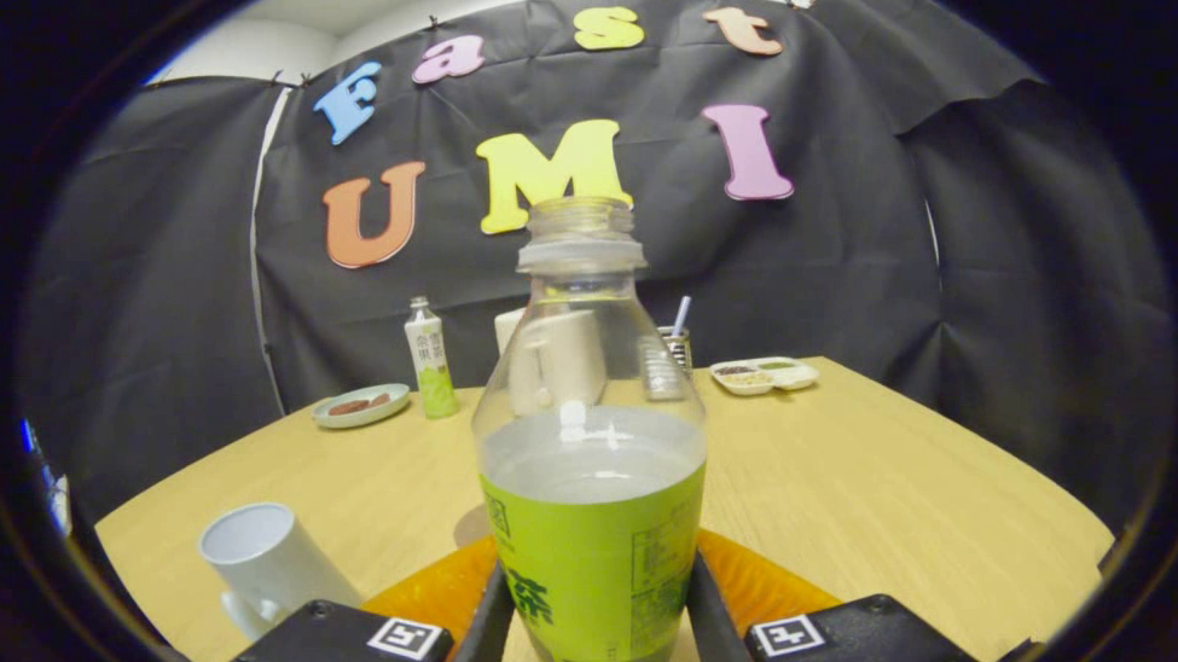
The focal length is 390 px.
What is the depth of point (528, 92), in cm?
70.3
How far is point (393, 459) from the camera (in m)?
0.42
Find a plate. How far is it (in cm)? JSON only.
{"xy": [358, 419], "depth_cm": 58.2}
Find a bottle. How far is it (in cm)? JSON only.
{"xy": [589, 443], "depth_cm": 8.8}
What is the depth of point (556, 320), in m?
0.10
